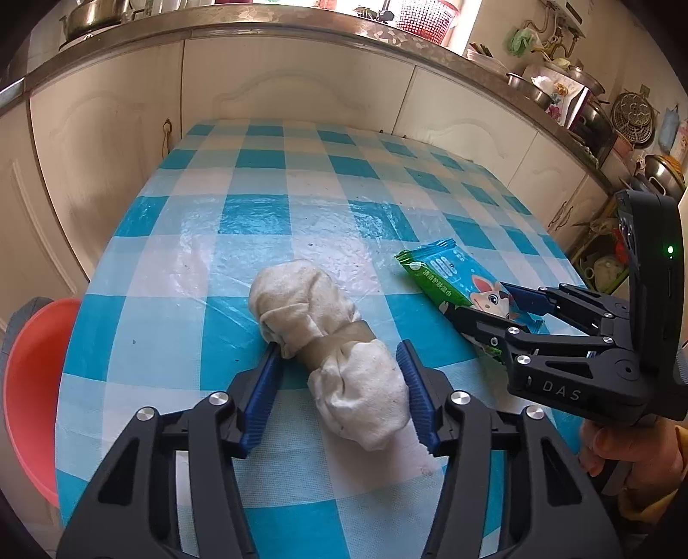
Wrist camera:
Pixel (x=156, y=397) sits 9.6 cm from the camera.
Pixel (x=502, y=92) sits 37.1 cm from the camera.
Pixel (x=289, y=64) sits 31.9 cm from the camera.
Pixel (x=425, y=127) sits 45.5 cm from the camera.
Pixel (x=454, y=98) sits 40.4 cm from the camera.
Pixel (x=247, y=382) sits 8.7 cm from the camera.
